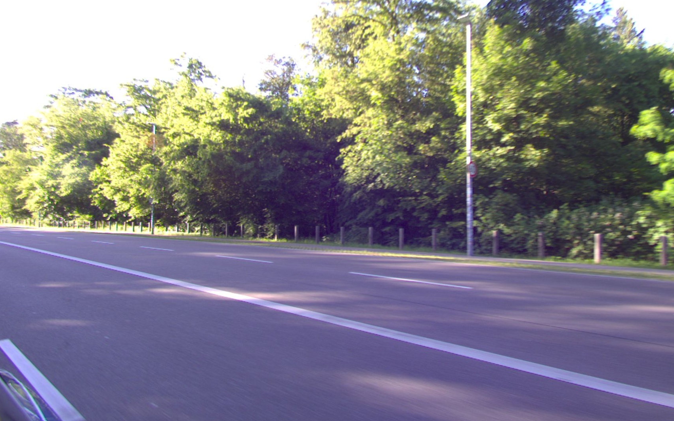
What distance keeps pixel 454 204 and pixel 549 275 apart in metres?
8.81

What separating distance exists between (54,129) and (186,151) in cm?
3128

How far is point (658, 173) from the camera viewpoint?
15.6 meters

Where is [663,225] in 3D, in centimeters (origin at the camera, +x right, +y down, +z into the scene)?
(988, 44, 1171)

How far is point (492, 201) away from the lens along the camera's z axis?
14597mm

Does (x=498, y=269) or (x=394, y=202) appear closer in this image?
(x=498, y=269)

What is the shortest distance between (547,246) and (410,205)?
18.2ft

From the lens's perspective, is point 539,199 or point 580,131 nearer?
point 539,199

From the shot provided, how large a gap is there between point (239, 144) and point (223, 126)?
2.20 meters

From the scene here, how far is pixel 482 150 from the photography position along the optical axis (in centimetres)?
1502

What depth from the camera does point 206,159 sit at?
2104 centimetres

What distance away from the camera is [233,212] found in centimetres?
2834

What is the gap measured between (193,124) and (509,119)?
64.5 feet

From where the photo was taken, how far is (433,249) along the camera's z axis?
16201 mm

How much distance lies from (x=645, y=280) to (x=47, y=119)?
58972 millimetres

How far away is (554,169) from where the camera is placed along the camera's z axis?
15.3 m

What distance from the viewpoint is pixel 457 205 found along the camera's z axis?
16.5 metres

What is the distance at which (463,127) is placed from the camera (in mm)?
17603

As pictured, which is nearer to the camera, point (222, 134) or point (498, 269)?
point (498, 269)

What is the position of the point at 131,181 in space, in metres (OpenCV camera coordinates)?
(-16.41, -2.30, 32.14)

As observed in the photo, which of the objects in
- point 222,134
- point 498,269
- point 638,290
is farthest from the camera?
point 222,134

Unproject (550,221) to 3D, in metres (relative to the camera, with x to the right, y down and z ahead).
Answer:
(7.51, 0.38, 13.69)

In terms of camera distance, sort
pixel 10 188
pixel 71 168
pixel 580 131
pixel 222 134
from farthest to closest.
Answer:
1. pixel 10 188
2. pixel 71 168
3. pixel 222 134
4. pixel 580 131
